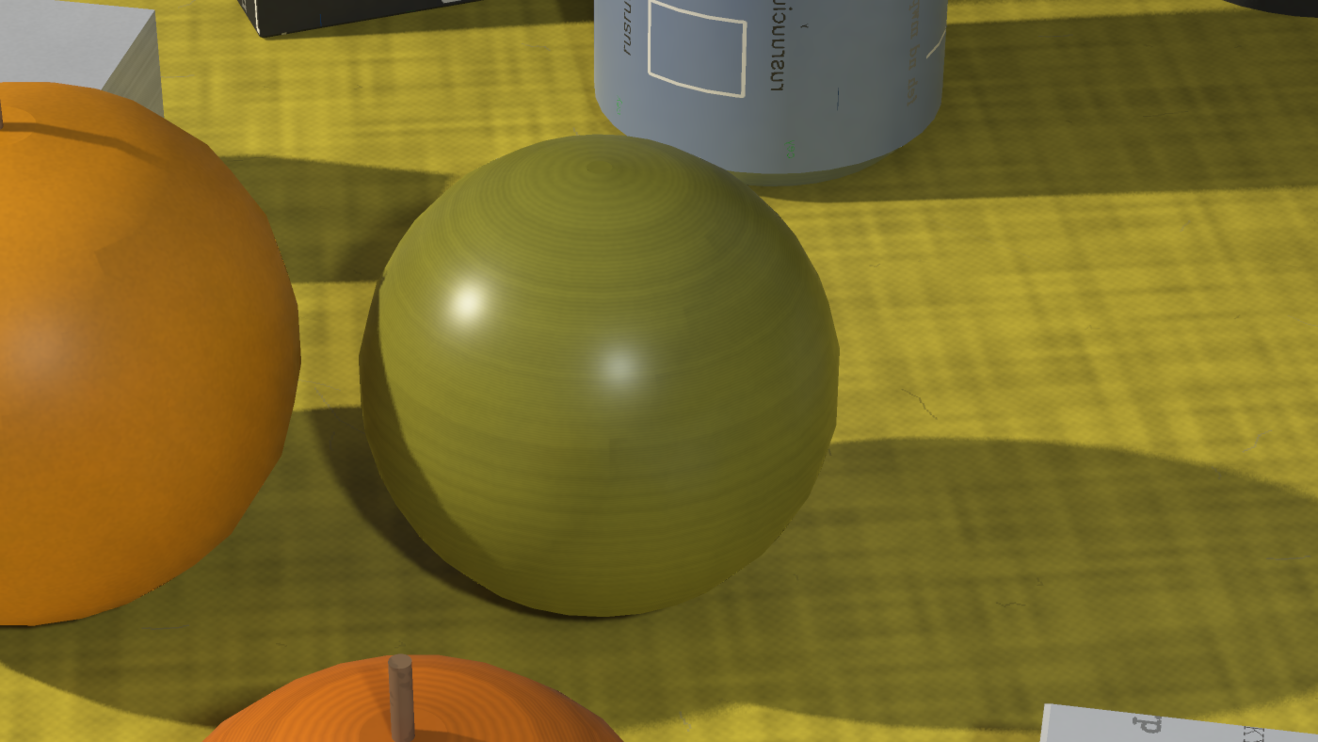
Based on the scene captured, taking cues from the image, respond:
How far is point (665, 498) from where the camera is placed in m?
0.436

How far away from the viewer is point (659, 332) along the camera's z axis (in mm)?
432

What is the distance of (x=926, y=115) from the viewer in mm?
577

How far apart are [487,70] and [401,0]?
2.7 centimetres

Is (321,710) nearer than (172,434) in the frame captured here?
Yes

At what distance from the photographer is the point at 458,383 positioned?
1.430ft

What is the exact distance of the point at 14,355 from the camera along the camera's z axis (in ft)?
1.399

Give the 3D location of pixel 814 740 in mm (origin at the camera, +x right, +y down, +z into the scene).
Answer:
(21, 50, 451)

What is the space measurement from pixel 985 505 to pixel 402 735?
16.1 cm

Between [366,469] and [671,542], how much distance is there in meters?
0.077

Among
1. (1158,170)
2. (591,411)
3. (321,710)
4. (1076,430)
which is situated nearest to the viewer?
(321,710)

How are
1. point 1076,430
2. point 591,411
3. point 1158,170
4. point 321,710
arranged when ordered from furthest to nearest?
point 1158,170, point 1076,430, point 591,411, point 321,710

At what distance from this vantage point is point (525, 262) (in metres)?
0.436

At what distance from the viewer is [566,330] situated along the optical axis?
43.1cm

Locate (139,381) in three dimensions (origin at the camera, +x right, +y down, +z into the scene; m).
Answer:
(-0.067, 0.001, 0.432)

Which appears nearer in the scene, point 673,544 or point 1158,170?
point 673,544

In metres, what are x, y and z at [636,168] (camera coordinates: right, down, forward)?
(-0.003, -0.027, 0.446)

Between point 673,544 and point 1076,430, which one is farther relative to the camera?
point 1076,430

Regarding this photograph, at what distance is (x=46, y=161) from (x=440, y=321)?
0.183 ft

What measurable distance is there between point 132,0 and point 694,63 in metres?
0.129

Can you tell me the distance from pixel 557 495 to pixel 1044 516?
9.2 centimetres

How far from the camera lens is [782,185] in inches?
22.55

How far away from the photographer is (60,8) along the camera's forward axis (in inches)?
21.79
